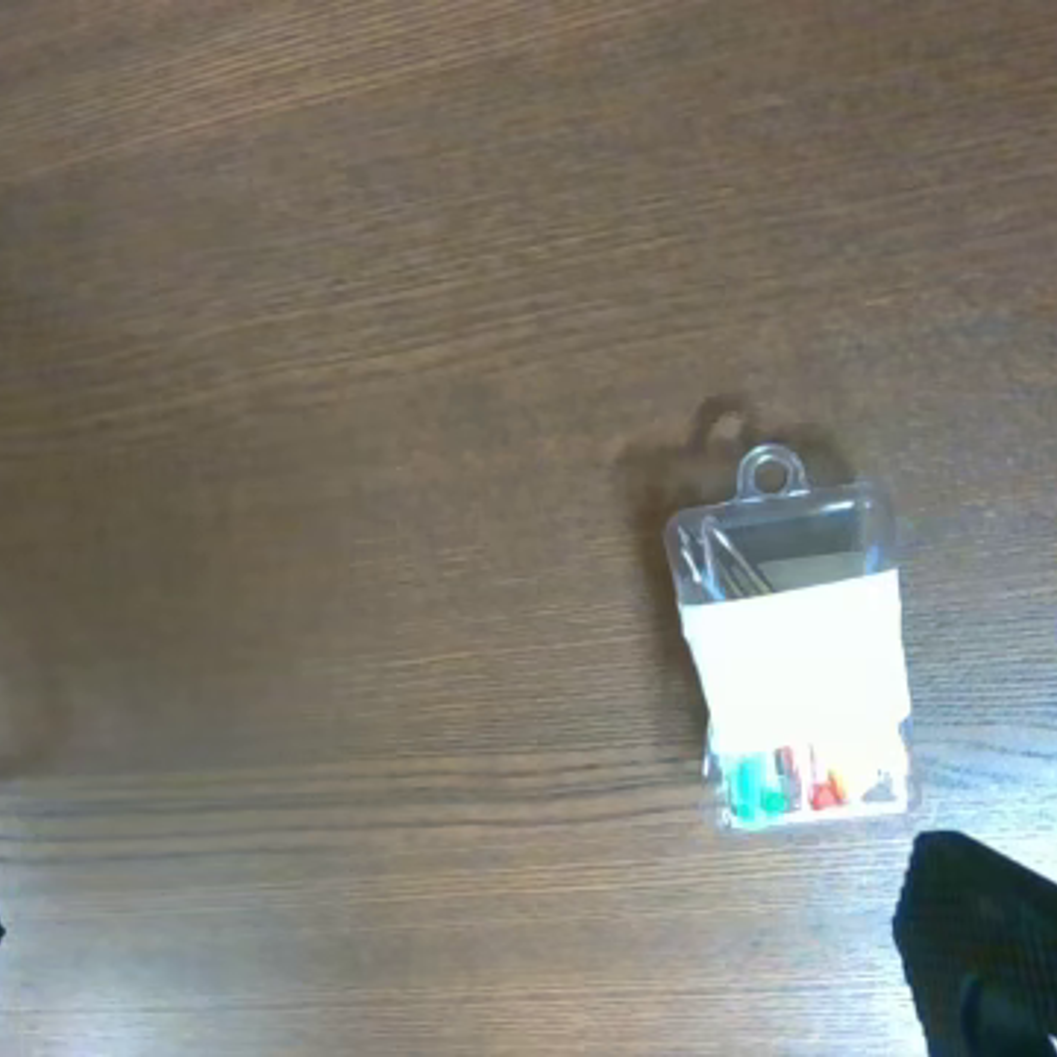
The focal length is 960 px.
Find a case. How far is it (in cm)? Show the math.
Pixel: (800, 665)
Edges: (761, 444), (829, 817)
Apparent span = √((829 - 761)² + (817 - 444)²) = 379 px
Actual span ≈ 12.5 cm
Depth = focal length × actual span / apparent span = 960 × 12.5 / 379 = 31.7 cm
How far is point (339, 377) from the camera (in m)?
0.35
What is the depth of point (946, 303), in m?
0.31
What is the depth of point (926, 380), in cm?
31.2
